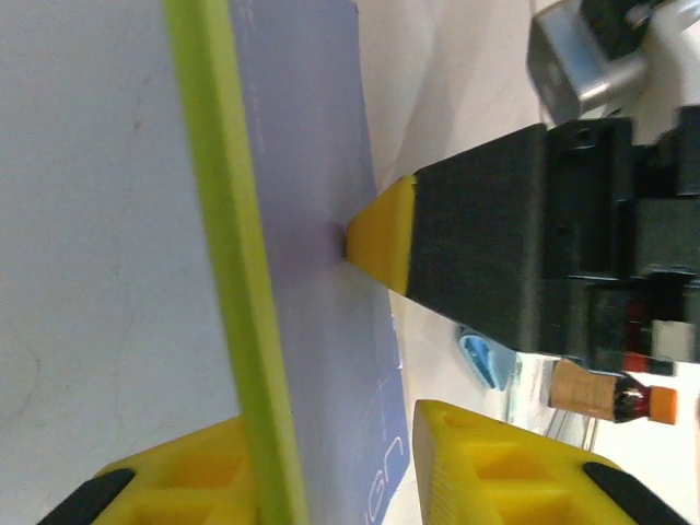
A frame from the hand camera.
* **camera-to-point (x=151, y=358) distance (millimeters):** 116
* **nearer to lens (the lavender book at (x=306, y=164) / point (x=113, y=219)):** point (x=113, y=219)
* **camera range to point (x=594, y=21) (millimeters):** 140
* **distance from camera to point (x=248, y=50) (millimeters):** 119
